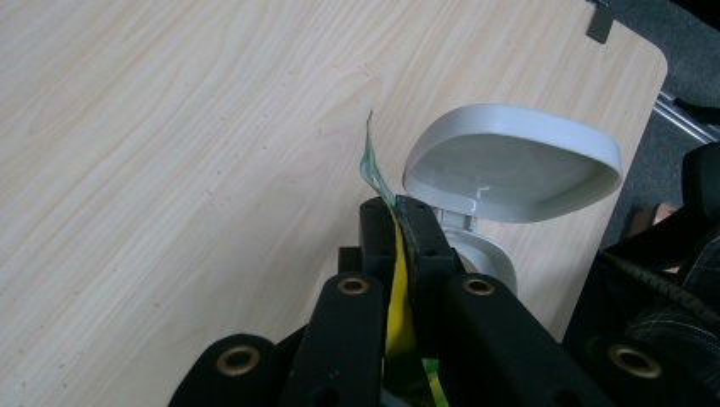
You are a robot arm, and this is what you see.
Depth of the white flip-lid container at column 511, row 161 from the viewer, in millimeters?
Answer:
148 millimetres
From where this photo was taken, how far away is pixel column 554, row 239, in millimeters?
Answer:
307 millimetres
Distance of pixel column 562, row 263 from the lens, in millimeters?
Answer:
303 millimetres
For this image, is the camera closer to pixel column 681, row 70 or not, when compared with pixel column 479, row 178? (Y/N)
Answer:
N
